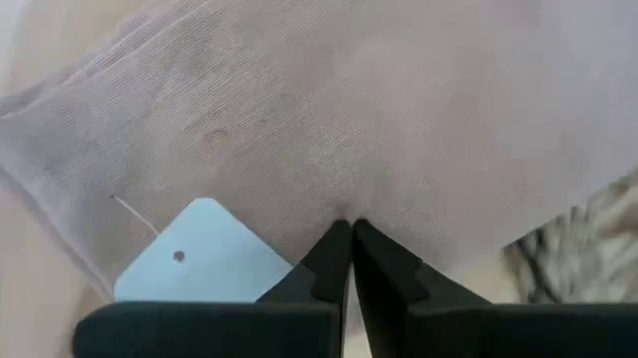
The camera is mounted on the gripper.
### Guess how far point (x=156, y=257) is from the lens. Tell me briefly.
Roughly 106 mm from the viewpoint.

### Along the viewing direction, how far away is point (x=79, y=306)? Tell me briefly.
Somewhere near 101 mm.

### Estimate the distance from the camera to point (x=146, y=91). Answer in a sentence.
It's 97 mm away.

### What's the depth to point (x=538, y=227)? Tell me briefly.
104 mm from the camera.

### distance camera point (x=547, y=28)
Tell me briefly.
Maybe 93 mm.

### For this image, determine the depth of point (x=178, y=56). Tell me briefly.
Around 96 mm.

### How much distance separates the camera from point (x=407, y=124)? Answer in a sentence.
Its depth is about 103 mm.

